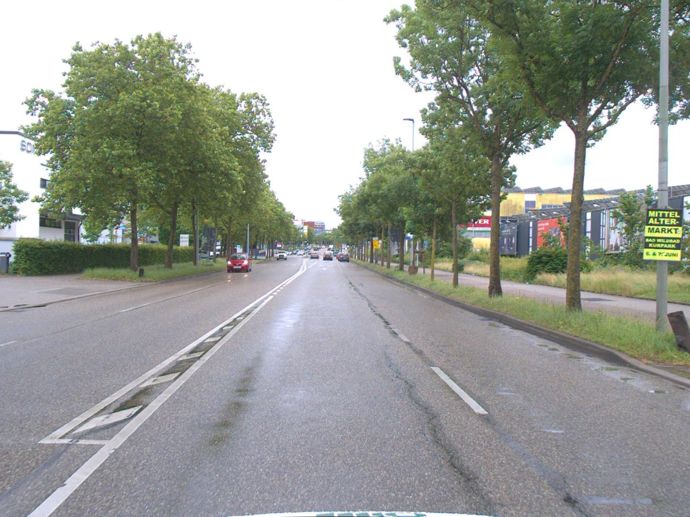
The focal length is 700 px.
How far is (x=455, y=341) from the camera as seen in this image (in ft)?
42.7

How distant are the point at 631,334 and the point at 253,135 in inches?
1515

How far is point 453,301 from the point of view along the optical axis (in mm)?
25832

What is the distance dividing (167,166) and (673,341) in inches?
1139

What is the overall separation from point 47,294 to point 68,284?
574 centimetres

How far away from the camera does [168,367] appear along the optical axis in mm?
9131

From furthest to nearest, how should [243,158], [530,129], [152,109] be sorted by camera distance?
1. [243,158]
2. [152,109]
3. [530,129]

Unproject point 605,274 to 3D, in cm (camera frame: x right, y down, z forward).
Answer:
(1113, 66, 2992)

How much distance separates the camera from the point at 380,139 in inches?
2392

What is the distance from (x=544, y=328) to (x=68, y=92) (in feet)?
95.6

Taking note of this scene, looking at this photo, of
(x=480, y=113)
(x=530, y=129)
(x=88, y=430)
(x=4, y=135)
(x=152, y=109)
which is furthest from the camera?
(x=4, y=135)

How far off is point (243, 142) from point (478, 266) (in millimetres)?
22345

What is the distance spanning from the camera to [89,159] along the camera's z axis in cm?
3338

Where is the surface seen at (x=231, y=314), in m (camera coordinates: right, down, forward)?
(-2.73, 1.28, 16.71)

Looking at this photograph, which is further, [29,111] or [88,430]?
[29,111]

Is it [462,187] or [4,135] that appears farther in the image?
[4,135]

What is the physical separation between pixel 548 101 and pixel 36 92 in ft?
94.9

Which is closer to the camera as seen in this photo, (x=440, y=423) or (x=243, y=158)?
(x=440, y=423)

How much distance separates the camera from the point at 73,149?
32783 mm

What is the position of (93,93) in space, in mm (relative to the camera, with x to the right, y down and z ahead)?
(-12156, -7599, 33463)

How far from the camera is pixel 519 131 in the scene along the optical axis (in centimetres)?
2356

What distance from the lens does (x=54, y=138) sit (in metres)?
35.6

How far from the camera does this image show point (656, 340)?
37.7 feet
